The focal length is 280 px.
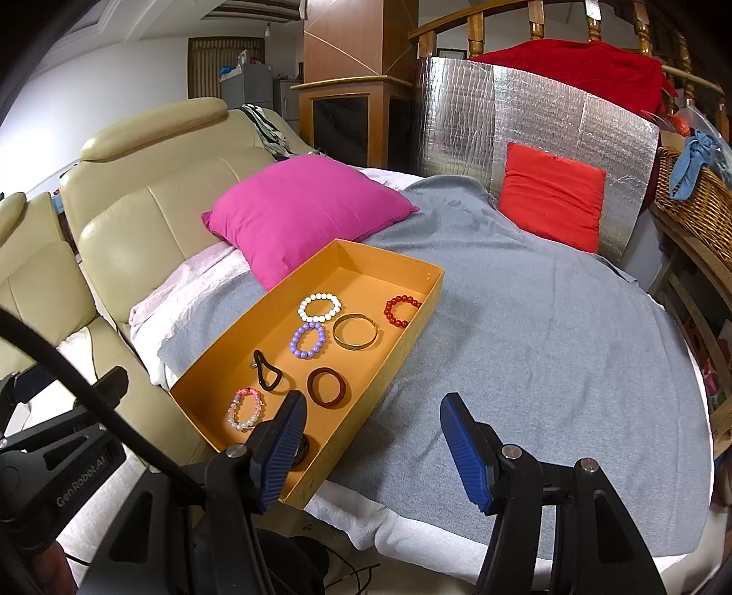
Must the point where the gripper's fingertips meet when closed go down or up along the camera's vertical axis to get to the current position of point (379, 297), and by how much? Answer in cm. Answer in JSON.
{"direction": "up", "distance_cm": 7.6}

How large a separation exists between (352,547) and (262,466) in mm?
569

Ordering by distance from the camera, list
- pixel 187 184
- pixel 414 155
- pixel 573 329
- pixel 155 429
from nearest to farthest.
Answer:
pixel 155 429 → pixel 573 329 → pixel 187 184 → pixel 414 155

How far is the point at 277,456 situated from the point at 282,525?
0.595 meters

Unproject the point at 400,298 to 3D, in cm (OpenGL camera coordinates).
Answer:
(4.7, 3.8, -44.1)

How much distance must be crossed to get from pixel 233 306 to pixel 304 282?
0.141m

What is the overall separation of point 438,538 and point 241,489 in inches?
10.60

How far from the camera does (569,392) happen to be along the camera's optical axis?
312mm

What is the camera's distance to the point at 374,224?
0.561m

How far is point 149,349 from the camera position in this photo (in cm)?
41.6

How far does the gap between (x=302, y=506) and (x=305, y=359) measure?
0.191 m

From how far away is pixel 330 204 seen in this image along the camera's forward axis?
51.9cm

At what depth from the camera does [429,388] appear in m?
0.335

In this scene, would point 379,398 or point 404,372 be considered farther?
point 404,372

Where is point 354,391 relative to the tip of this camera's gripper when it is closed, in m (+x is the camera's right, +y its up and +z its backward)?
(-0.020, -0.047, -0.207)

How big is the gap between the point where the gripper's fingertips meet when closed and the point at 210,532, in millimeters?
95

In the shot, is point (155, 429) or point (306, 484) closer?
point (306, 484)

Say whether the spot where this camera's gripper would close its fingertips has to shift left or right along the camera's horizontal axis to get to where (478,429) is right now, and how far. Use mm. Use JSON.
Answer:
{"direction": "right", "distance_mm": 37}

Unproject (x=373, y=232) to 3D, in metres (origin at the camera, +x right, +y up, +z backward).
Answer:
(0.006, 0.186, -0.566)

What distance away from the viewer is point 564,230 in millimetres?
748

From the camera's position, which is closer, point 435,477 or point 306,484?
point 306,484

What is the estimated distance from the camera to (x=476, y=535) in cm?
21.8

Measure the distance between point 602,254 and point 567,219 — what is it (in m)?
0.338

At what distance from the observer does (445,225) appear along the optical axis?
67.5 cm

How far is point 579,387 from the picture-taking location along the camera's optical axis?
31.6cm

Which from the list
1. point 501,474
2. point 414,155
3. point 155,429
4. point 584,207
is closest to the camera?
point 501,474

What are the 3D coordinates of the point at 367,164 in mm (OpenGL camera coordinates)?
(-13, 640, -1012)
